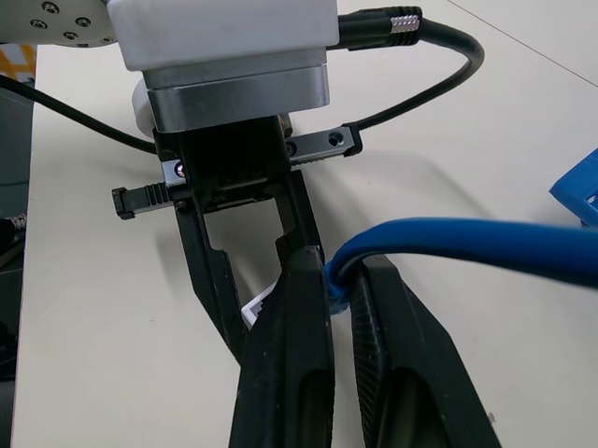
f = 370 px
Pixel column 287, row 70 vs pixel column 418, row 178: is the first one nearer the camera? (yes/no)
yes

the depth at pixel column 247, row 319? Measure in cm. Just the number.
12.5

I'd like the distance from the camera to pixel column 95, row 190. Measure in cm. Just the number.
21.8

If I'm looking through this camera, how far away is pixel column 289, row 182? Measure in cm. Just the number.
14.4

Estimate the distance between the camera and pixel column 55, row 289. Measure in cm. Just the number.
17.9

Range to pixel column 385, row 197? Measure in cm. Just the number.
21.2

